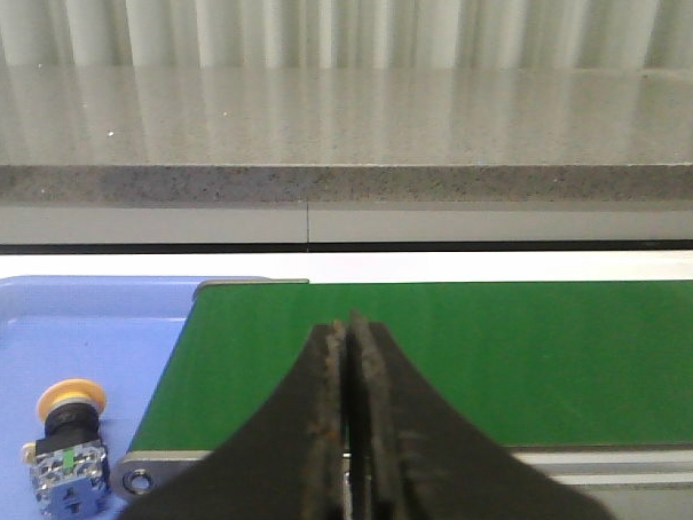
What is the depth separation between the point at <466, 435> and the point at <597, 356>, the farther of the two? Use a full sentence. Depth-wise, the point at <597, 356> exceeds the point at <466, 435> by 0.244 meters.
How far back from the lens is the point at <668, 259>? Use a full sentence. In this image, the depth of the point at <668, 259> is roughly 0.560 meters.
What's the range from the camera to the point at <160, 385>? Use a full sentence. The point at <160, 385> lies at roughly 0.303 meters from the camera.
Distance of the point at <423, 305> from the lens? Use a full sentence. The camera sees the point at <423, 305> at a depth of 0.368 meters.
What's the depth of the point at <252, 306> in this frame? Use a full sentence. From the viewpoint of this photo, the point at <252, 306> is 0.368 meters away.
